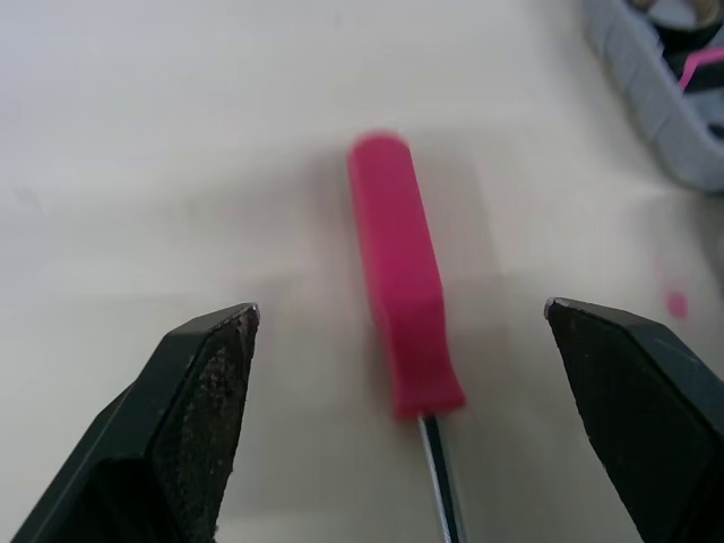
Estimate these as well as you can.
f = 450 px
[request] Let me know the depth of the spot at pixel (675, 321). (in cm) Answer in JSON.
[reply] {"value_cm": 11.9}
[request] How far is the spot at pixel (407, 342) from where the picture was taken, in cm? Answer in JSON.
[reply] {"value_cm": 10.7}
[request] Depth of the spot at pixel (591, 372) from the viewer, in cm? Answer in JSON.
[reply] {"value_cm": 8.3}
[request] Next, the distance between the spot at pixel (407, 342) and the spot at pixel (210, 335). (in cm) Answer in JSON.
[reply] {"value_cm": 4.8}
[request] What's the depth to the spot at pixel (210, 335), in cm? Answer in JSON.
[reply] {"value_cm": 7.5}
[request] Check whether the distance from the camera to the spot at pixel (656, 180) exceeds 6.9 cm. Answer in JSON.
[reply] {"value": true}
